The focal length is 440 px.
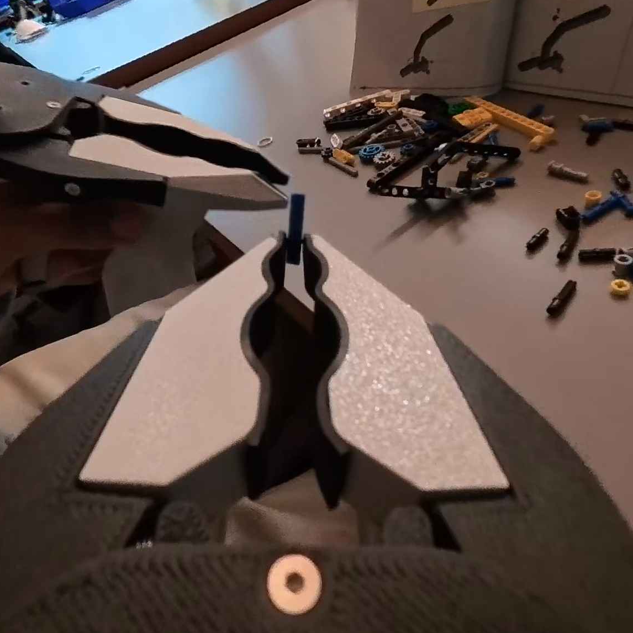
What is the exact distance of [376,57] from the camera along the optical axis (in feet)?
1.42

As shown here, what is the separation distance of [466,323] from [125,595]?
8.09 inches

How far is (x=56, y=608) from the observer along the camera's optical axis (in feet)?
0.16

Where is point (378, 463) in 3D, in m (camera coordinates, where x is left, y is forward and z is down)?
(-0.009, 0.070, 0.021)

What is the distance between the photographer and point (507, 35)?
355mm

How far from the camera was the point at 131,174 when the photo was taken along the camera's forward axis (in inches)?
7.04

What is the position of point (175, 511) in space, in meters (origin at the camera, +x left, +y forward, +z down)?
(0.019, 0.062, 0.026)

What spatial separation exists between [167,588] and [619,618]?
0.168ft

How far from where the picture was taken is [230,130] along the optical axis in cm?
48.7

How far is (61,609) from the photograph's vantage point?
0.05m

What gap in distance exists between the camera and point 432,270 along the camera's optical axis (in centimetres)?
26.1

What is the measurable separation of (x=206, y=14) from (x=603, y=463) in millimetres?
1055

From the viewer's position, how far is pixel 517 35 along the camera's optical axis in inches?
14.07

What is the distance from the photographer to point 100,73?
73.2 cm

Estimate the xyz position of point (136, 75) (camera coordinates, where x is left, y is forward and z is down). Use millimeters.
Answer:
(327, 754, -441)
